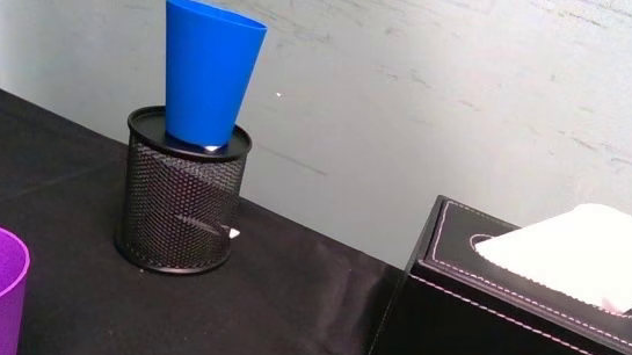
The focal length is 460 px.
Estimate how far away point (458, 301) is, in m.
0.262
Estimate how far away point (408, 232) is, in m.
0.712
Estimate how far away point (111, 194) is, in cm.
39.7
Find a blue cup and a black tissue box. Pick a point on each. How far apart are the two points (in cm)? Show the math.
Blue cup: pixel (206, 71), depth ≈ 27.5 cm
Black tissue box: pixel (540, 335), depth ≈ 25.5 cm
Offset across the image ≈ 24.8 cm
Depth offset = 27.5 − 25.5 = 2.0 cm
Straight-line distance = √(offset across the image² + depth offset²) = √(24.8² + 2.0²) = 24.9 cm
